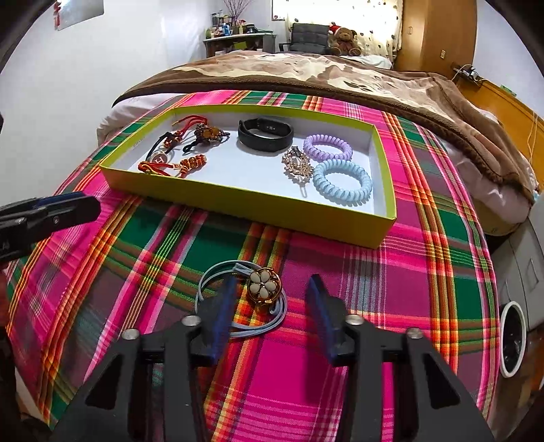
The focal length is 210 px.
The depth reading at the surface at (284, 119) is 22.5 cm.
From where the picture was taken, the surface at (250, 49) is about 173.6 cm away.
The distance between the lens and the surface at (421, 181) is 18.6 cm.
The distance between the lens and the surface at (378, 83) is 77.0 cm.
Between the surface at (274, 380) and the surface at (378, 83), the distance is 119.5 cm.
